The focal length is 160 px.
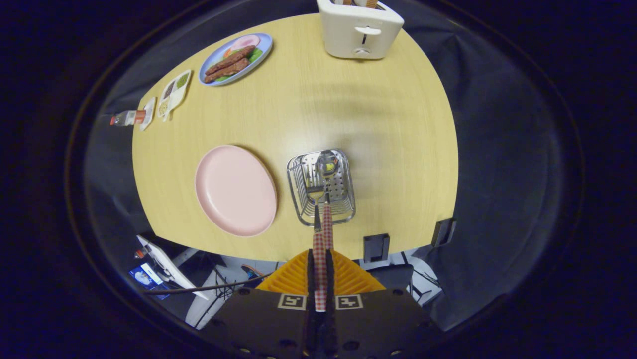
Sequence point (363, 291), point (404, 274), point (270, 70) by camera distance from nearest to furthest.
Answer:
point (363, 291)
point (270, 70)
point (404, 274)

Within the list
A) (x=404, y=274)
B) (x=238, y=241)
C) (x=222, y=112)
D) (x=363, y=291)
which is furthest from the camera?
(x=404, y=274)

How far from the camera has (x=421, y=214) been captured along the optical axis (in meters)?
0.293

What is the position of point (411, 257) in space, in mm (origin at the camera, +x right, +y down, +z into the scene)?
(710, 688, 1011)

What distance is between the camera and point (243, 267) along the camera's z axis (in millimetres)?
1035

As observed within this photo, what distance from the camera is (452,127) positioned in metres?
0.252

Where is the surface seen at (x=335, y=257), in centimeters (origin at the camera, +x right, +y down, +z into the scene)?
(1.0, 7.1, 11.9)

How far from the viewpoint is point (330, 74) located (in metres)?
0.245

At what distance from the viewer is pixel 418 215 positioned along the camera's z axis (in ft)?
0.964

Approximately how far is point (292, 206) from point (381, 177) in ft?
0.593

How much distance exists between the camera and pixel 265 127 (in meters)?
0.275

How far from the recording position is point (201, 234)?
0.338 m

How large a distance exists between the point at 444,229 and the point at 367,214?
8.24 inches

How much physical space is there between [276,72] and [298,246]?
1.404 ft

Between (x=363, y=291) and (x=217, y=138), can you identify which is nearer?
(x=363, y=291)

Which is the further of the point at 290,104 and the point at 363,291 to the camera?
the point at 290,104

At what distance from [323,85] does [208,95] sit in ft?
0.925

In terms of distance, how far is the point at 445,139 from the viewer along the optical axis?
0.260 m

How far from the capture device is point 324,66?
0.783 ft

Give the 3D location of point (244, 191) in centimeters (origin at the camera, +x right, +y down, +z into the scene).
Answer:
(-16.2, 2.1, 30.0)

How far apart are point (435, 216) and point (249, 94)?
0.508m

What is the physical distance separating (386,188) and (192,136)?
46.4 cm
